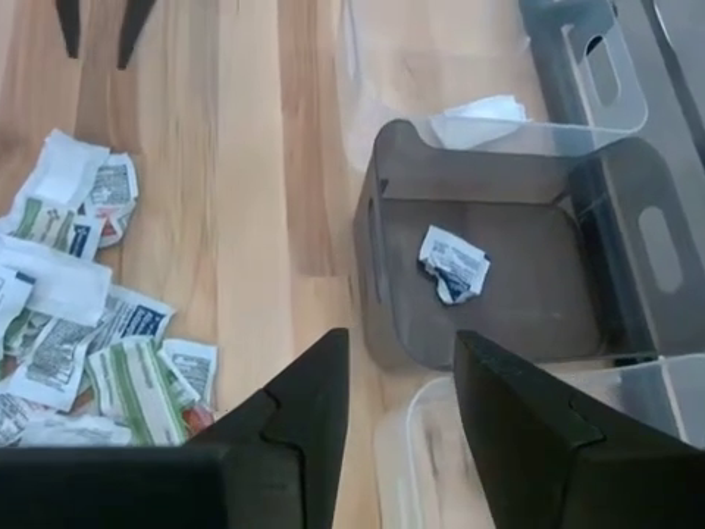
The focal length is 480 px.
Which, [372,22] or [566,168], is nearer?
[566,168]

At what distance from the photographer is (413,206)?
332 millimetres

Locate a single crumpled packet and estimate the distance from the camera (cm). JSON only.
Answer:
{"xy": [451, 265], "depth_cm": 31.0}

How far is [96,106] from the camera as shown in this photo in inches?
12.04

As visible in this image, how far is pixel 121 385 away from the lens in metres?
0.247

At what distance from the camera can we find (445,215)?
336 mm

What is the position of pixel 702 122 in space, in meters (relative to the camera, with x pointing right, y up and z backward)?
(1.326, 0.537, -1.773)

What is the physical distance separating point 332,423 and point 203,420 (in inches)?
7.96

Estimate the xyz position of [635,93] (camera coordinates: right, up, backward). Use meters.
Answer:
(0.194, 0.117, -0.322)

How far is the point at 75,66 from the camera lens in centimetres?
31.2

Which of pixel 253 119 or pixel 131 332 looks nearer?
pixel 131 332

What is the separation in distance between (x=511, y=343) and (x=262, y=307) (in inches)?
6.47

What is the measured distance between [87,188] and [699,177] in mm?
1985

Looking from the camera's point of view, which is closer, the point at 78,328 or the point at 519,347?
the point at 78,328

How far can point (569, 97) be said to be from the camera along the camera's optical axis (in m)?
0.384

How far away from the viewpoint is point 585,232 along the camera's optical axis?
0.354m

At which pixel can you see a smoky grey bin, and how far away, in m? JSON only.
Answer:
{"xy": [504, 250], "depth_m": 0.338}

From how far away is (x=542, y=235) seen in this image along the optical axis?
13.84 inches

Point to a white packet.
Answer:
[482,112]

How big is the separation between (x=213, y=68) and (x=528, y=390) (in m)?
0.330
